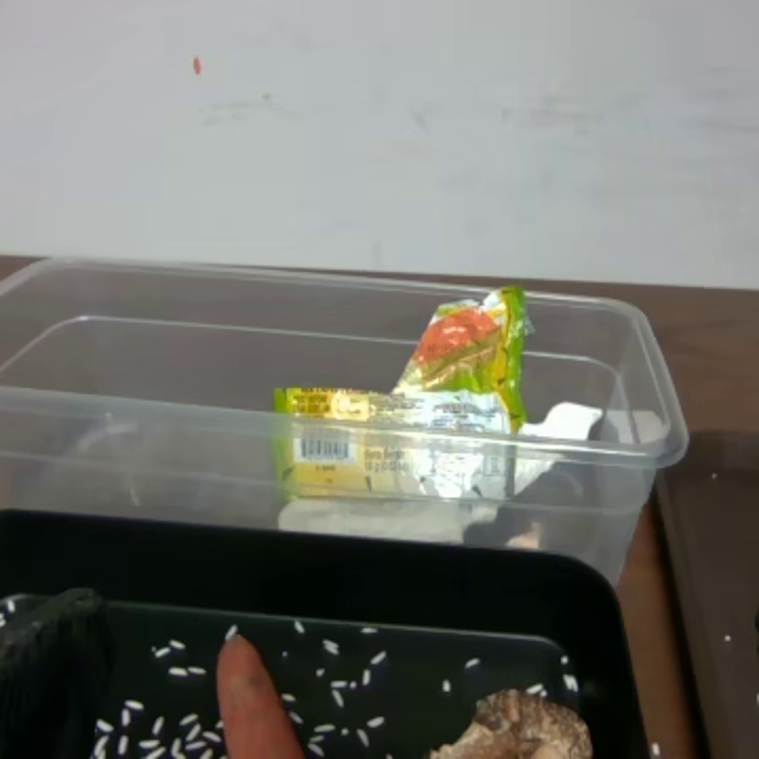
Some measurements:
How much higher or lower than the tool line is the carrot, as seen by the wrist camera?
A) up: 13.3 cm
B) down: 13.3 cm
B
In this picture, the carrot is left of the gripper or right?
A) left
B) right
A
How far forward, along the gripper's axis, is the black tray @ <431, 604> from the tips of the jaws?
A) 9.7 cm
B) 14.4 cm
C) 6.5 cm
B
What lateral offset do the fingertips have to make up to be aligned with the black tray @ <431, 604>?
Left: 0.5 cm
Compute the distance along the gripper's forward axis from the finger tips to the carrot.
A) 8.4 cm
B) 18.1 cm
A
